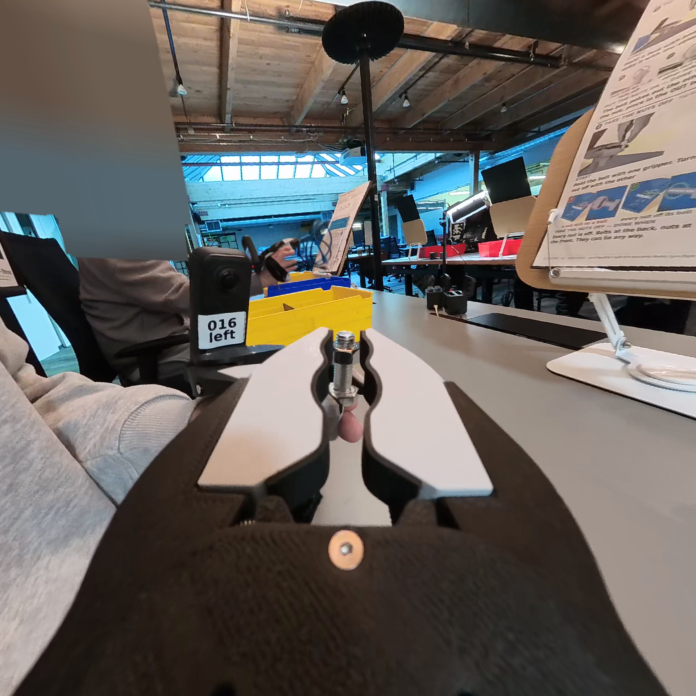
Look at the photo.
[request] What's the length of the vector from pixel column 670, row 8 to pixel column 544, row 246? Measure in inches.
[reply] Around 11.1 in, point to point.
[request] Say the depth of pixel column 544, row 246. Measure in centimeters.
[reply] Depth: 38.6 cm.
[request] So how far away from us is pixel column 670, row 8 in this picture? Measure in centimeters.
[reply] 33.4 cm, roughly.
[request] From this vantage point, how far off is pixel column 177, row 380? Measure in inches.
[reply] Estimated at 40.1 in.
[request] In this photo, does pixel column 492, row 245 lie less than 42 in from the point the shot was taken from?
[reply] no
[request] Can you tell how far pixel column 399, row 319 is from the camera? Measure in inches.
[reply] Approximately 30.9 in.
